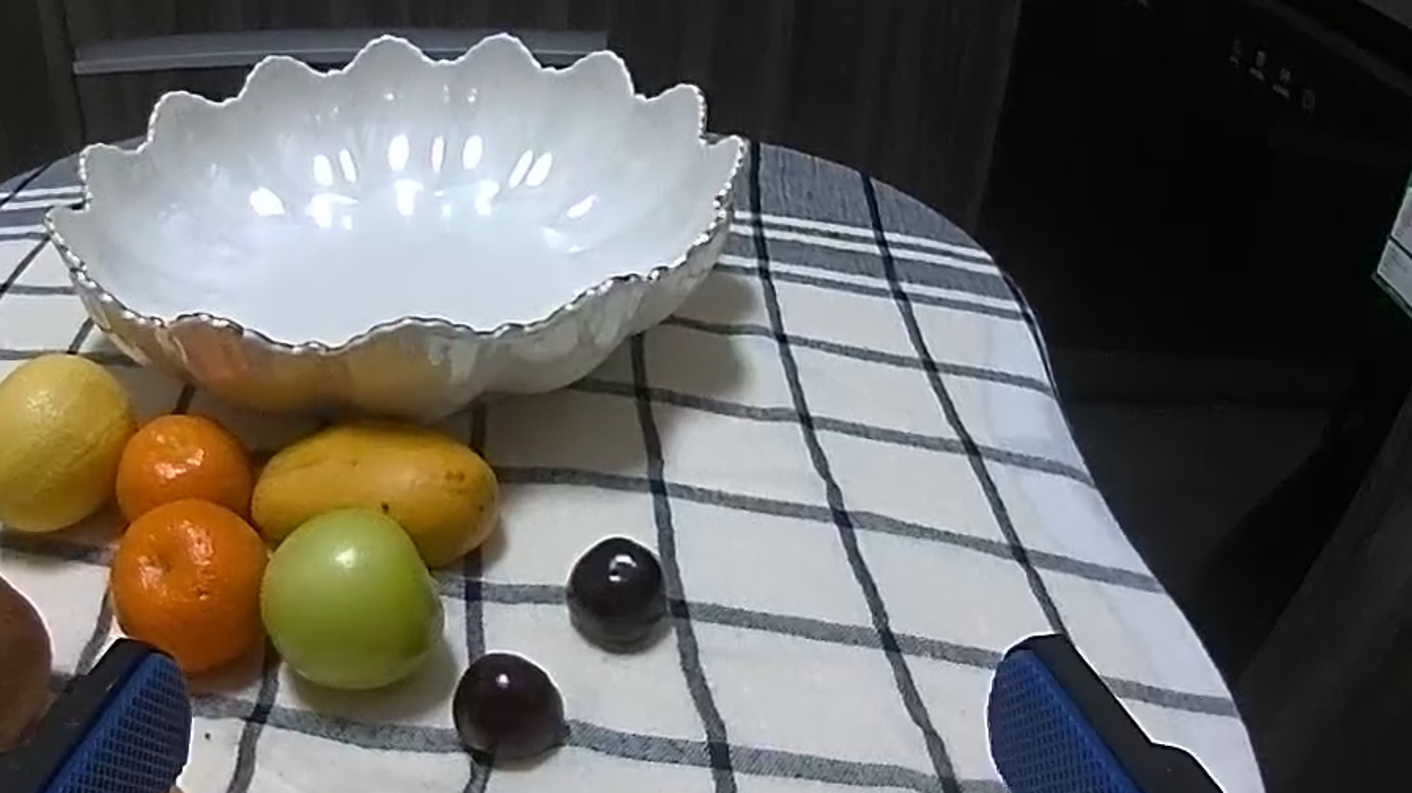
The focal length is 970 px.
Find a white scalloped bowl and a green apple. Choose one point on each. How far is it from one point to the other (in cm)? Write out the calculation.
White scalloped bowl: pixel (394, 233), depth ≈ 45.7 cm
Green apple: pixel (350, 601), depth ≈ 23.0 cm
Difference in the image plane ≈ 12.5 cm
Depth difference = 45.7 - 23.0 = 22.7 cm
Distance = √(difference in the image plane² + depth difference²) = √(12.5² + 22.7²) = 25.9 cm
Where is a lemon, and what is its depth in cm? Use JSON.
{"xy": [52, 431], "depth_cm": 27.1}
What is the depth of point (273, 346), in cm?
27.9
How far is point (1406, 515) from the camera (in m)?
0.340
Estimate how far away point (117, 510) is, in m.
0.303
